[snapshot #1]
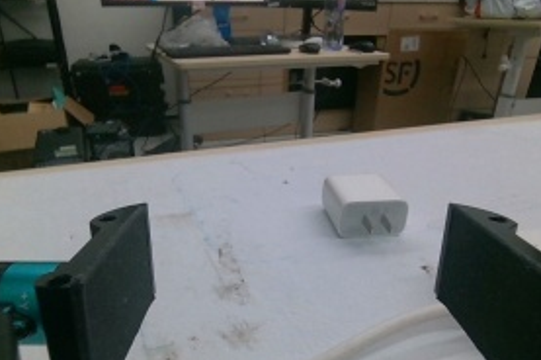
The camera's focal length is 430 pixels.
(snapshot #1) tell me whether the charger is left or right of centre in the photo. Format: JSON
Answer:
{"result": "right"}
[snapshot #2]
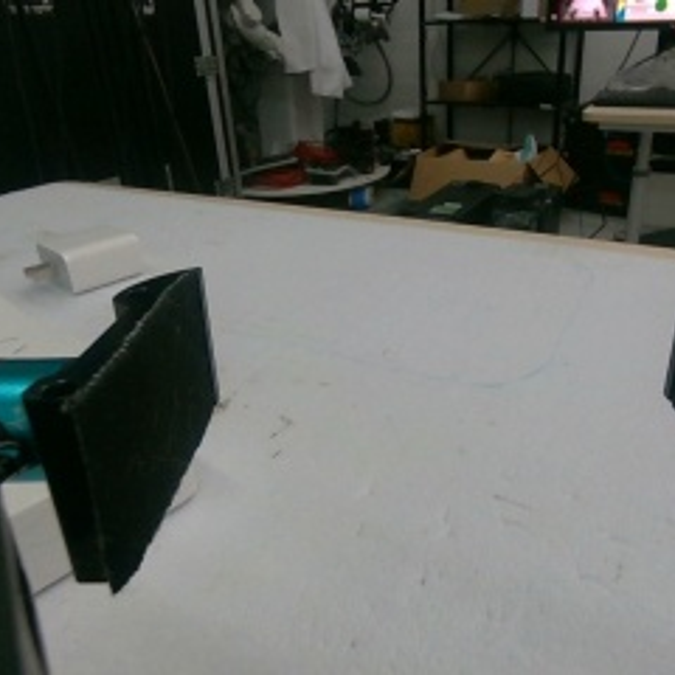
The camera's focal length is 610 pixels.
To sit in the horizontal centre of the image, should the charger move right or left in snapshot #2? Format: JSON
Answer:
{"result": "right"}
